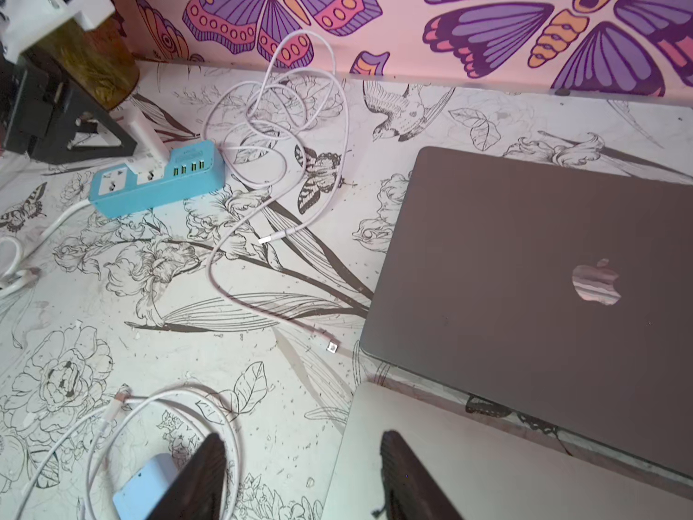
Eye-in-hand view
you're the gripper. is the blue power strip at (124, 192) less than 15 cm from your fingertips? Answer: nope
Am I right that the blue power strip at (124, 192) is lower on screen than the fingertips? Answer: nope
